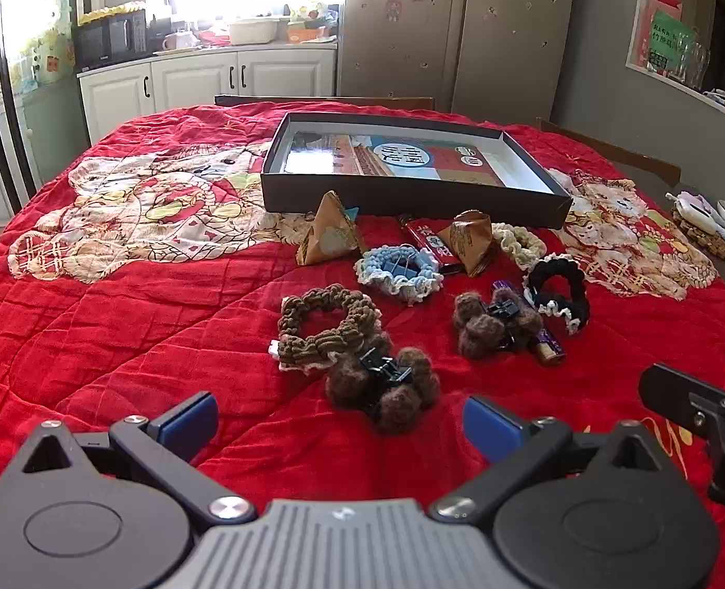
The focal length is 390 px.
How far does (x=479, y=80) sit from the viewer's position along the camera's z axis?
133.0 centimetres

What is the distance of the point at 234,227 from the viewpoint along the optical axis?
0.338 metres

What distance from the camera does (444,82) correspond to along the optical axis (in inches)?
52.71

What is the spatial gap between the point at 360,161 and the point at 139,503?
0.448m

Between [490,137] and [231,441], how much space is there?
0.532 m

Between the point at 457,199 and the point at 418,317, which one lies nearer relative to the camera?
the point at 418,317

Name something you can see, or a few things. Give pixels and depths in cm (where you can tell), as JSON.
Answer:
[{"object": "blue scrunchie", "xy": [398, 274], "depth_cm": 29.3}, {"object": "brown scrunchie", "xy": [328, 329]}, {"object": "black scrunchie", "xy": [557, 292]}, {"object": "shallow black box", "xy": [411, 201], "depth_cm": 36.0}]

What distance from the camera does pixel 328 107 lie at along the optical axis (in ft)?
2.026

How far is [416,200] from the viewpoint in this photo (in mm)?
359

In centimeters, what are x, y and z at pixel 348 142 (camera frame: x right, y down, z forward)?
(-1.8, -20.6, 49.7)

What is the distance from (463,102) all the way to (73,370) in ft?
5.144

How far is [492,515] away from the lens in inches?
2.39

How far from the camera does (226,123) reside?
1.786ft

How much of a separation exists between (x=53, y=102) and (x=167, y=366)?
2.200 meters

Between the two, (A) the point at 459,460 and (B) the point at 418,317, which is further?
(B) the point at 418,317

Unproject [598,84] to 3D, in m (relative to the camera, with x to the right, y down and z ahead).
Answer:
(0.942, -0.829, 1.153)

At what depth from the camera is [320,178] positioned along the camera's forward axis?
339 millimetres

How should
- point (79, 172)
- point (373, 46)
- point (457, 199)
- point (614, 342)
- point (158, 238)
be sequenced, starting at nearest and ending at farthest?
point (614, 342) → point (158, 238) → point (457, 199) → point (79, 172) → point (373, 46)
